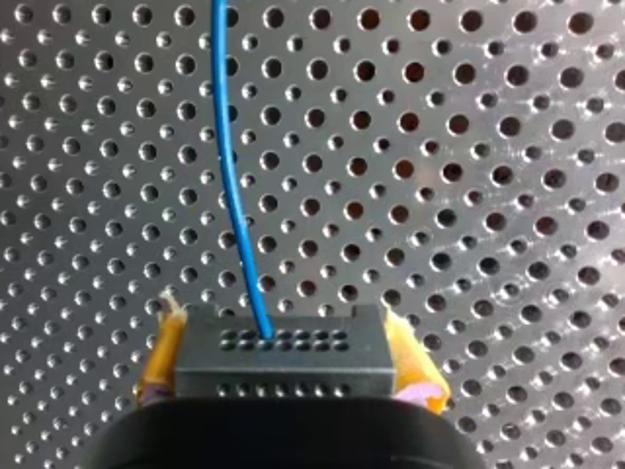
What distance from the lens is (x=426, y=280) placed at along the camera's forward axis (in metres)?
0.272

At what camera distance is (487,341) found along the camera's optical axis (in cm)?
27.5

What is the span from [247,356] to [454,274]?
0.179 metres

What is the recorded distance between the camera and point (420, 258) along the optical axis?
0.270m

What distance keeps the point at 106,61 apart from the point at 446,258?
18.3 centimetres

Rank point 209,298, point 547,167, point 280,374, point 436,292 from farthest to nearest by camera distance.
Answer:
point 209,298, point 436,292, point 547,167, point 280,374

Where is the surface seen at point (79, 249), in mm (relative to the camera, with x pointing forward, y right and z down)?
(299, -121, 8)

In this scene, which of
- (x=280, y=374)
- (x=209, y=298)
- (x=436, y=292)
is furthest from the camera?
(x=209, y=298)

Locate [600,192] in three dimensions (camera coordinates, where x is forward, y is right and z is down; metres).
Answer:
(0.251, 0.118, -0.017)

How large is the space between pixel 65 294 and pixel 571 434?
0.856 ft

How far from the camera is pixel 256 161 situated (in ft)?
0.888

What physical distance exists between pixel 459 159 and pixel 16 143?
0.702 feet

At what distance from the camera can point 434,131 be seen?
0.835ft

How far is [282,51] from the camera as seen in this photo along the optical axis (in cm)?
25.6

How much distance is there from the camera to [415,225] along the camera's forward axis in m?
0.266

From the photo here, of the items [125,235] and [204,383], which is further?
[125,235]

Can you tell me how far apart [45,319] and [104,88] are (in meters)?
0.131

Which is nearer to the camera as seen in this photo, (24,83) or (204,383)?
(204,383)

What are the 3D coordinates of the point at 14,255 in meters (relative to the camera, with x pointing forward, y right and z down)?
(0.310, -0.161, 0.011)

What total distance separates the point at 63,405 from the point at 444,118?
257 mm

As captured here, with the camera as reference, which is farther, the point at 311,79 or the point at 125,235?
the point at 125,235

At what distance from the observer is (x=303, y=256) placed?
0.279 metres

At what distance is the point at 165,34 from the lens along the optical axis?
0.263 m
